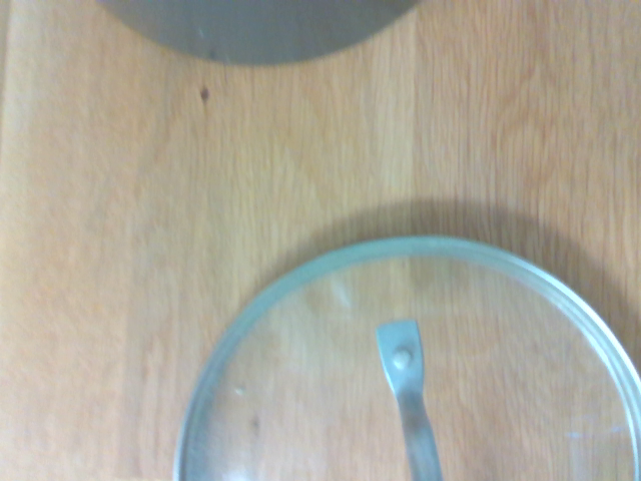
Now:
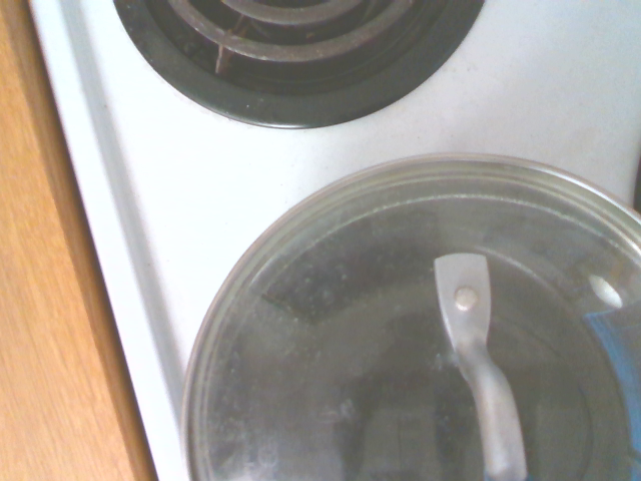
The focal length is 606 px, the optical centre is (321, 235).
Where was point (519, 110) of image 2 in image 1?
out of view
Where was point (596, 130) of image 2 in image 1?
out of view
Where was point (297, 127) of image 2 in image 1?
out of view
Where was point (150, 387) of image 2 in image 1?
out of view
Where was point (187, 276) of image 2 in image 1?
out of view
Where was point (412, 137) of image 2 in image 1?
out of view
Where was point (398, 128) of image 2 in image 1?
out of view
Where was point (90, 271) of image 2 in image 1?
out of view
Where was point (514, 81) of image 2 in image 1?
out of view
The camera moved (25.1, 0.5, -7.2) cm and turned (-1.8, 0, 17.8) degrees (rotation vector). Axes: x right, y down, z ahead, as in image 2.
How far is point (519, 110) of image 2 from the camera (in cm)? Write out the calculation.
Same point in image 1: out of view, so can't triangulate
Depth ≈ 28.4 cm
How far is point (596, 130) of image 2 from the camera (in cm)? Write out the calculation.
Same point in image 1: out of view, so can't triangulate
Depth ≈ 28.2 cm
